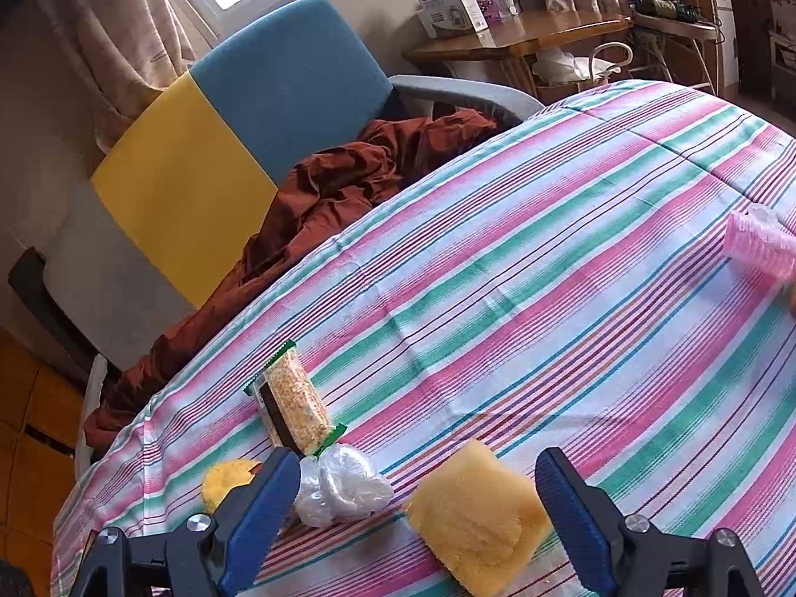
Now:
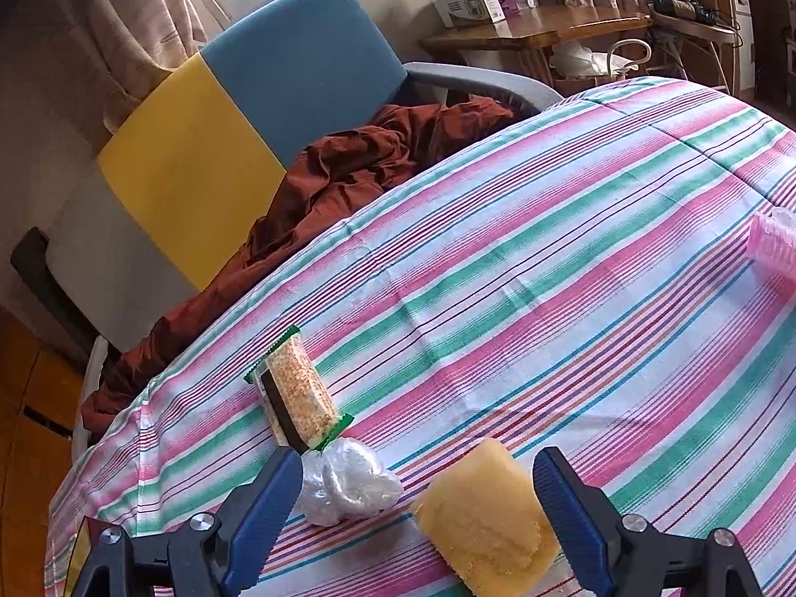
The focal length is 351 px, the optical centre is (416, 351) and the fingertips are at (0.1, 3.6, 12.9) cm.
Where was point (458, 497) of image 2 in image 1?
[446, 497]
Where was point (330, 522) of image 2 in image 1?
[325, 523]
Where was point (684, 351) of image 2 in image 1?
[660, 350]
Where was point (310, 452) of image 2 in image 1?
[308, 458]
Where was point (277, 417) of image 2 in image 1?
[276, 428]
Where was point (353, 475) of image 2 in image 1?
[348, 477]
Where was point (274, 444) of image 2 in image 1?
[272, 450]
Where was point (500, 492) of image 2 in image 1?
[484, 490]
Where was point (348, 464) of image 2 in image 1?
[344, 467]
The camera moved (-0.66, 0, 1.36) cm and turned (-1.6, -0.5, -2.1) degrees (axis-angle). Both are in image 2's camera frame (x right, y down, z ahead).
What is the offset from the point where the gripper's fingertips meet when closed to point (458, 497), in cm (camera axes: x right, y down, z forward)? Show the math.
In image 1: (446, 497)
Lens distortion: too large to triangulate
Estimated depth ≈ 14.6 cm
Right of the camera ≈ 1.9 cm
Down from the camera ≈ 6.5 cm
From the fingertips = (right, down, depth) - fingertips = (1.9, 6.5, 14.6) - (0.1, 3.6, 12.9) = (1.8, 2.9, 1.7) cm
Would closing now pinch that exact spot? no
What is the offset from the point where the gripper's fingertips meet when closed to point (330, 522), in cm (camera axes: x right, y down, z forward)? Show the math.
In image 1: (325, 523)
Lens distortion: too large to triangulate
Estimated depth ≈ 17.2 cm
Right of the camera ≈ -4.7 cm
Down from the camera ≈ 9.3 cm
From the fingertips = (right, down, depth) - fingertips = (-4.7, 9.3, 17.2) - (0.1, 3.6, 12.9) = (-4.8, 5.7, 4.3) cm
Would closing now pinch that exact spot? no
